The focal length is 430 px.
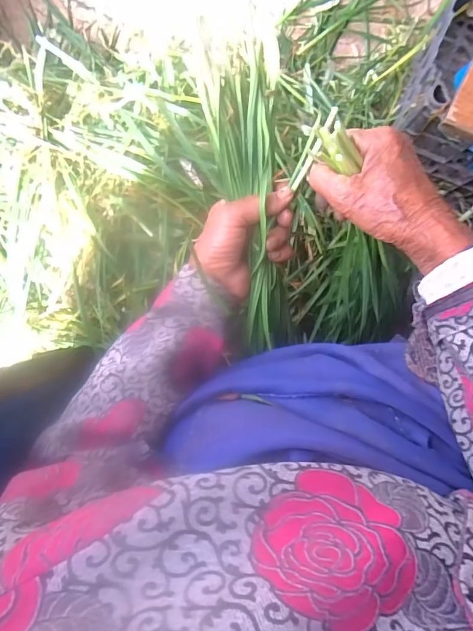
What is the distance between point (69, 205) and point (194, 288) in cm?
26.0

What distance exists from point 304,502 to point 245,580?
0.048 meters

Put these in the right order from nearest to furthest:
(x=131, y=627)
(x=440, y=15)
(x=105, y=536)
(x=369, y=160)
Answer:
1. (x=131, y=627)
2. (x=105, y=536)
3. (x=369, y=160)
4. (x=440, y=15)

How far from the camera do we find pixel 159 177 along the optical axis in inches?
22.05

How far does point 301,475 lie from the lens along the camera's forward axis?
0.703 ft

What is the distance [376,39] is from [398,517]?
857 mm

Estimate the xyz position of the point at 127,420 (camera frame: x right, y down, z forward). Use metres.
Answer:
(-0.088, 0.085, 0.347)

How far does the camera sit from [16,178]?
55.8 centimetres

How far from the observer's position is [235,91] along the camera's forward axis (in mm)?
375

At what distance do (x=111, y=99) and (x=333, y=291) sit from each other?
422 millimetres

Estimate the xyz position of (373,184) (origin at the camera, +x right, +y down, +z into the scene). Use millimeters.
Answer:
(105, -101, 329)

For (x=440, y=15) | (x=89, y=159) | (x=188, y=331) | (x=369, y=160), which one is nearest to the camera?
(x=369, y=160)

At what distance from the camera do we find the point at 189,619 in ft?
0.516

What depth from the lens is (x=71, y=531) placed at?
182 millimetres

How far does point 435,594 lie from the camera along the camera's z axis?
0.198 metres

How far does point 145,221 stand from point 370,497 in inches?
17.37

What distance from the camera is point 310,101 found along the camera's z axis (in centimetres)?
71.3

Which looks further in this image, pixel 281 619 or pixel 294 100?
pixel 294 100

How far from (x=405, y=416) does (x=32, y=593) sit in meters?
0.265

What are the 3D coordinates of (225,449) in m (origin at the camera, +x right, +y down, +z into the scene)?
(-0.008, 0.100, 0.319)

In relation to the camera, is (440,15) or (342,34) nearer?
(440,15)

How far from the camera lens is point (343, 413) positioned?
1.067 feet
